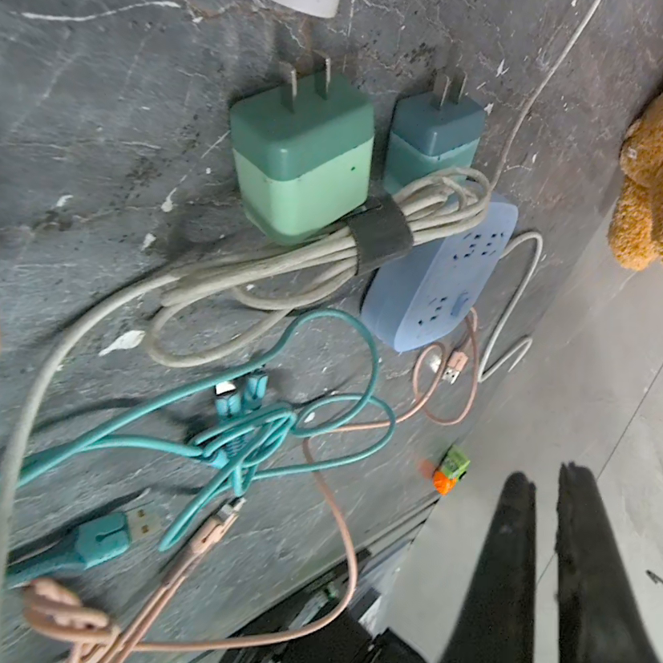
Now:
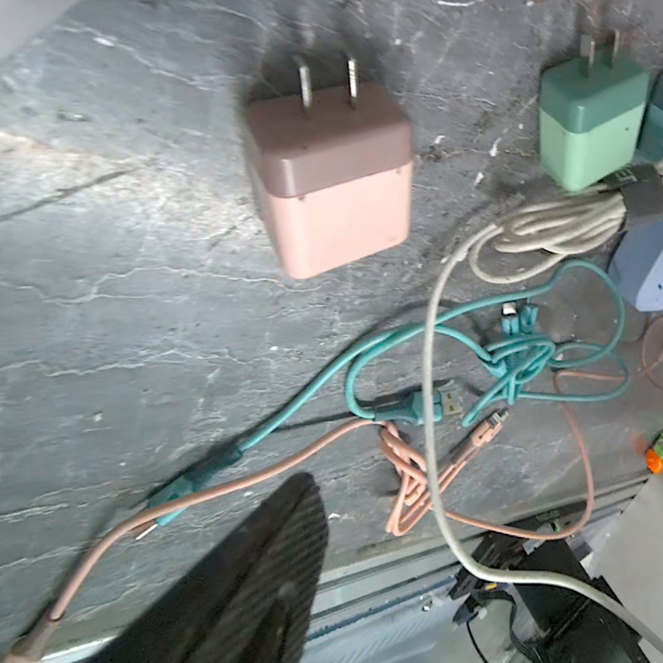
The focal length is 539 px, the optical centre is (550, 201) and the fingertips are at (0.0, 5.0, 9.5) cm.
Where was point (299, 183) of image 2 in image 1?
out of view
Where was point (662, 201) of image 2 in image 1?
[405, 238]
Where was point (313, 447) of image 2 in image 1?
out of view
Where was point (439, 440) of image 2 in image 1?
[130, 572]
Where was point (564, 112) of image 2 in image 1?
[262, 156]
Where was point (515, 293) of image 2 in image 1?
[236, 365]
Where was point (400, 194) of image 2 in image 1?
out of view
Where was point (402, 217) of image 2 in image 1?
out of view
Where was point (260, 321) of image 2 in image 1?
out of view
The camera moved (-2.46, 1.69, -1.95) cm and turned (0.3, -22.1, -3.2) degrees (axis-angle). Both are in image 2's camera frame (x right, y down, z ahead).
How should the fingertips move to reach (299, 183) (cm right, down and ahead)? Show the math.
Same point in image 1: out of view, so can't triangulate
Depth ≈ 14.2 cm
Right of the camera = (x - centre x) × depth / focal length = (299 - 550) × 14.2 / 539 = -6.6 cm
Down from the camera = (y - centre y) × depth / focal length = (183 - 201) × 14.2 / 539 = -0.5 cm
Offset = (right, down, depth) - fingertips = (-6.6, -0.5, 14.2) - (0.0, 5.0, 9.5) = (-6.6, -5.5, 4.7) cm
Would the fingertips close on that exact spot? no
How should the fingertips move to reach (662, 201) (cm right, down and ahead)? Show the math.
Same point in image 1: (405, 238)
Lens distortion: small
Without the rotation = (405, 238) rotated by (-0.3, 22.1, 3.2) degrees = (615, 238)
Parallax in x = 615 - 662 = -47 px
Pixels from centre = 615 - 550 = 65 px
Depth = (focal length × move right - pixels from centre × move ahead) / parallax = (539 × (-2.46) - 65 × (-1.95)) / (-47) = (-1325.94 - (-126.75)) / (-47) = -1199.19 / (-47) = 25.5 cm
Right of the camera = (x - centre x) × depth / focal length = (662 - 550) × 25.5 / 539 = 5.3 cm
Down from the camera = (y - centre y) × depth / focal length = (201 - 201) × 25.5 / 539 = 0.0 cm
Offset = (right, down, depth) - fingertips = (5.3, 0.0, 25.5) - (0.0, 5.0, 9.5) = (5.3, -5.0, 16.0) cm
Would the fingertips close on that exact spot? no
